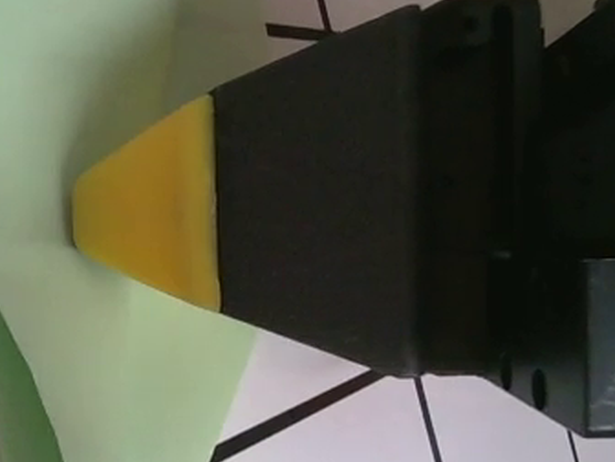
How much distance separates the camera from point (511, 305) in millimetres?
120

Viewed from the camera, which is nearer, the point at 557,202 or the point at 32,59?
the point at 557,202

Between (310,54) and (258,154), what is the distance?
0.70 inches

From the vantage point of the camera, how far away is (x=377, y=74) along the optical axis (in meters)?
0.12

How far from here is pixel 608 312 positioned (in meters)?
0.09

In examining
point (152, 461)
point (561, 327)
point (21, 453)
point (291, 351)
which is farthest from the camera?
point (291, 351)

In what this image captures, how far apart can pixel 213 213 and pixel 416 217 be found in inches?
1.27

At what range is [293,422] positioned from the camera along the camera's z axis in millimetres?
177

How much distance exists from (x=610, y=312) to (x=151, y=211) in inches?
2.86

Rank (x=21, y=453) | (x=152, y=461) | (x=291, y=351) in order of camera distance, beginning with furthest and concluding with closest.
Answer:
1. (x=291, y=351)
2. (x=152, y=461)
3. (x=21, y=453)

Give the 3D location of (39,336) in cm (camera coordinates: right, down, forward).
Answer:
(-5.0, 2.0, 13.1)

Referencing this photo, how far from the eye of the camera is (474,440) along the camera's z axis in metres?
0.24

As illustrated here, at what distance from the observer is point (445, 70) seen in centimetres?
11.9

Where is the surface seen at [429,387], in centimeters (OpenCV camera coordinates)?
(3.8, 4.9, 22.5)

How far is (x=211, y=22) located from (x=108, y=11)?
3.2 cm

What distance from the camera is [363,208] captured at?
0.12m

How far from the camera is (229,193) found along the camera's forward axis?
0.12 m

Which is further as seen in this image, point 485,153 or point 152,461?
point 152,461

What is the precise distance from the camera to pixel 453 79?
4.68 inches

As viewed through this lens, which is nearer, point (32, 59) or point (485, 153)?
point (485, 153)

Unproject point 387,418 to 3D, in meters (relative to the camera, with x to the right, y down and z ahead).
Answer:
(0.023, 0.054, 0.206)

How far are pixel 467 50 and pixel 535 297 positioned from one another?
4.1cm
